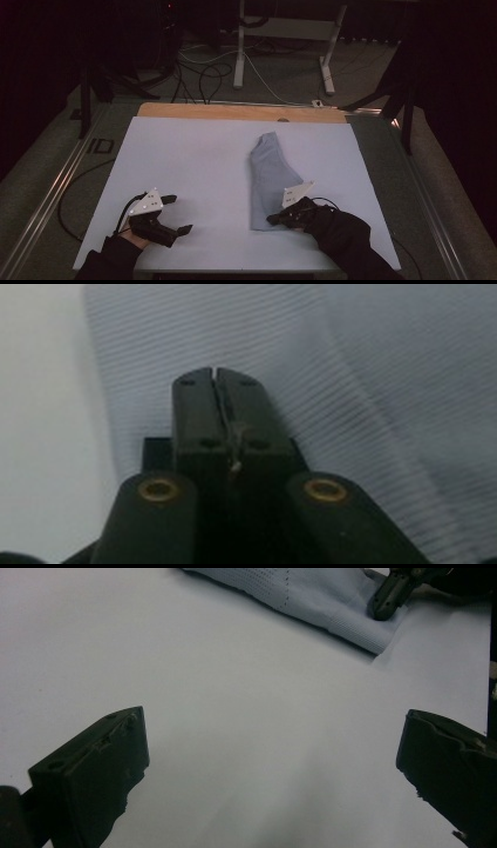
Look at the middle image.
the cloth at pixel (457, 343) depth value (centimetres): 11.5
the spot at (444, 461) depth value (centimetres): 10.2
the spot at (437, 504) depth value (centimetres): 9.8
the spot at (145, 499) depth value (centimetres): 6.9
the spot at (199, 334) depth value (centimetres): 12.1
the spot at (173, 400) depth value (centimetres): 9.3
